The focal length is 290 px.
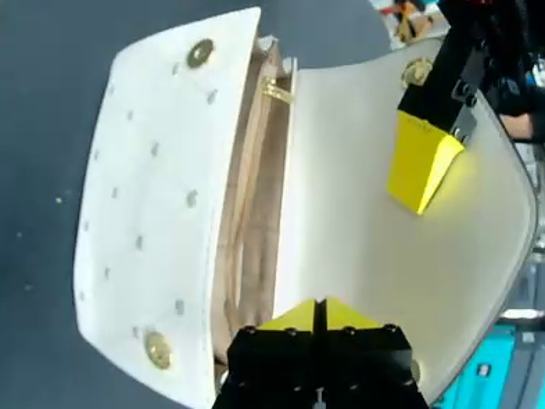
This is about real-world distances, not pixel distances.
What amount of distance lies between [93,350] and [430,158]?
0.912ft

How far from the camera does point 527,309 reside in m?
0.776

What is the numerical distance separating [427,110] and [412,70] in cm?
4.0

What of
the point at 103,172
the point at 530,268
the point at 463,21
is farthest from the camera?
the point at 530,268

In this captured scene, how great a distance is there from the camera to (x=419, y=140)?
105mm

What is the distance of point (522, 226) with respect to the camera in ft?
0.273

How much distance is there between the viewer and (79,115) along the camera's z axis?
199 millimetres

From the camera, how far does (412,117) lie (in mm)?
104

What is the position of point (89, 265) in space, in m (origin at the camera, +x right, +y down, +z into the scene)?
(-0.137, 0.046, 0.185)

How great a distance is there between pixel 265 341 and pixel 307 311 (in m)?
0.029

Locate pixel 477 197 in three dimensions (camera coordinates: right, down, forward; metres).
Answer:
(0.083, -0.002, 0.099)

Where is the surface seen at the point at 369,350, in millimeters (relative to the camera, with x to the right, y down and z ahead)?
(24, 39, 68)

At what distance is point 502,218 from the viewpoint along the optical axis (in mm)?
90

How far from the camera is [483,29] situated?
0.278ft

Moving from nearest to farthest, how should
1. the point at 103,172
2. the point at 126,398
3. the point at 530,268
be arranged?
1. the point at 103,172
2. the point at 126,398
3. the point at 530,268

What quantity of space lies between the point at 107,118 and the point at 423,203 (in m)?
0.221

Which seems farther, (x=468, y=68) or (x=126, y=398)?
(x=126, y=398)

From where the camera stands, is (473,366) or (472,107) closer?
(472,107)

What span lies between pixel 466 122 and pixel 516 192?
3.5 cm

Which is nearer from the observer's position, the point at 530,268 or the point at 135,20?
the point at 135,20

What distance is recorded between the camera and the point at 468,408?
625 millimetres

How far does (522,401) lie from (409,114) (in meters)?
1.038

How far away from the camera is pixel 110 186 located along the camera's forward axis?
0.588ft
